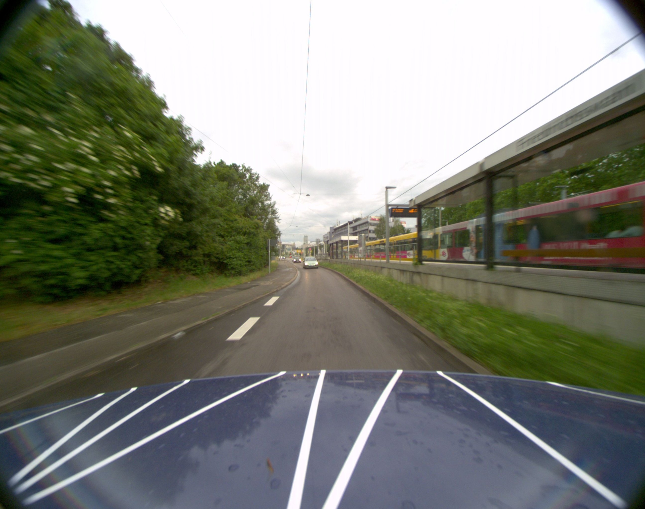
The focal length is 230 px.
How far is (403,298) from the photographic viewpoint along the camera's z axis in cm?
638

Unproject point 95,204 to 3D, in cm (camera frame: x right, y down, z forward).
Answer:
(-507, -116, 503)

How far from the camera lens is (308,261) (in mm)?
28086

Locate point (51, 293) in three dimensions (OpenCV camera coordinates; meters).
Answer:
(-6.82, 0.91, 5.67)

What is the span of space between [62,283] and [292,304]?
573 centimetres

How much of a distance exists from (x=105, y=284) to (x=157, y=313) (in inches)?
61.5

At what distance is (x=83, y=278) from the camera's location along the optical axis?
5.51 metres

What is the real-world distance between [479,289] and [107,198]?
917cm

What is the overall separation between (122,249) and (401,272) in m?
10.0

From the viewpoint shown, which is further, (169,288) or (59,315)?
(169,288)

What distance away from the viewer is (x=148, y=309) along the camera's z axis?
6.79 m

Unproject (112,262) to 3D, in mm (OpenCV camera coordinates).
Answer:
(-5616, 153, 6028)

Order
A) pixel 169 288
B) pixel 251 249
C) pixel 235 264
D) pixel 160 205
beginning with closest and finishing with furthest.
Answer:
pixel 160 205, pixel 169 288, pixel 235 264, pixel 251 249

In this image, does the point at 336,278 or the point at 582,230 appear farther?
the point at 336,278

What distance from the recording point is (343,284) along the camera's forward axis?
41.3 ft

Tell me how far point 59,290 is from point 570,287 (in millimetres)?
10220

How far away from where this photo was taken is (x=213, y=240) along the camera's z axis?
40.8ft

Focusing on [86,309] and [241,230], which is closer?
[86,309]

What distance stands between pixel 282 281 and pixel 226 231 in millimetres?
4654

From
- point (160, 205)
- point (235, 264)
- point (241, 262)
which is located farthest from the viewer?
point (241, 262)

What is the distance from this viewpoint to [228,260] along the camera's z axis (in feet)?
41.5

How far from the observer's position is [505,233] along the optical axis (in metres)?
11.6

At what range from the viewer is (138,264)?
6999 millimetres
